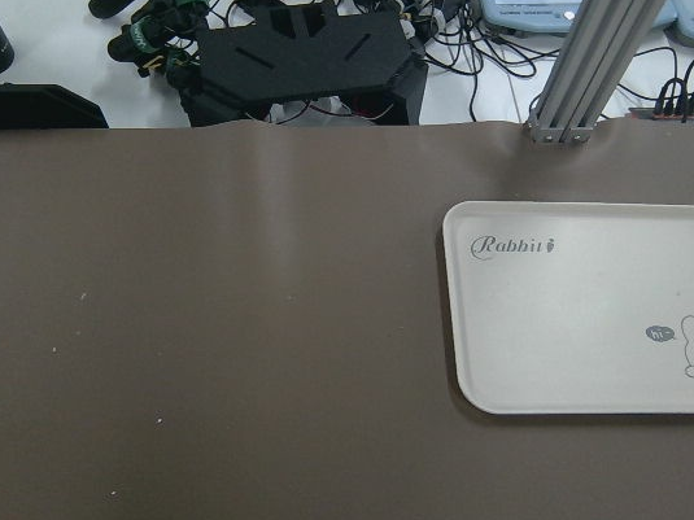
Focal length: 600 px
Out of the spot at pixel x=461, y=116 and the spot at pixel x=583, y=103, which is closer in?
[1] the spot at pixel x=461, y=116
[2] the spot at pixel x=583, y=103
[2]
Out of the spot at pixel x=190, y=71 and the spot at pixel x=358, y=279, which is closer in?
[1] the spot at pixel x=190, y=71
[2] the spot at pixel x=358, y=279
[2]
Out of the spot at pixel x=81, y=84 and the spot at pixel x=270, y=87, which is closer in?
[1] the spot at pixel x=270, y=87
[2] the spot at pixel x=81, y=84
[1]
